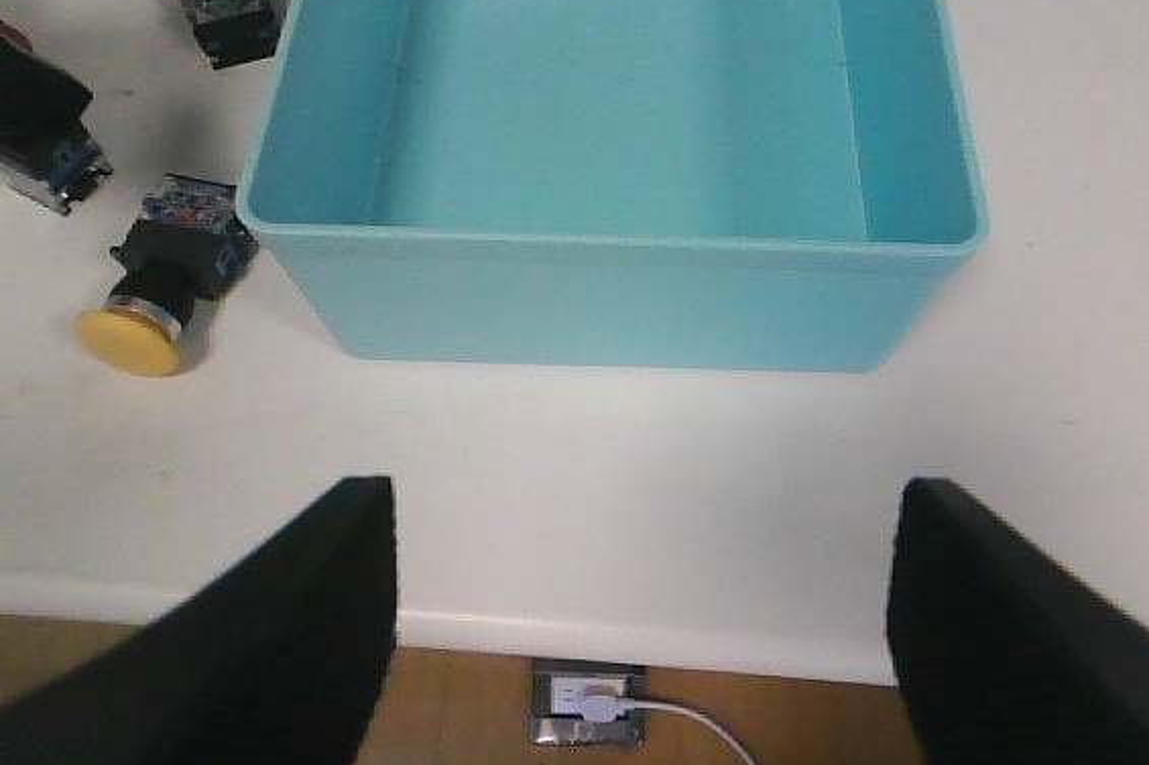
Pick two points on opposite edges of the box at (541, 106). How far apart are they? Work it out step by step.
True size: about 23.6 cm
Opposite edges: (271, 106), (960, 106)
Size in the image = 960 - 271 = 689 px
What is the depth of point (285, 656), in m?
0.08
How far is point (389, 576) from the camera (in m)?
0.11
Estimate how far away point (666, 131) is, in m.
0.47
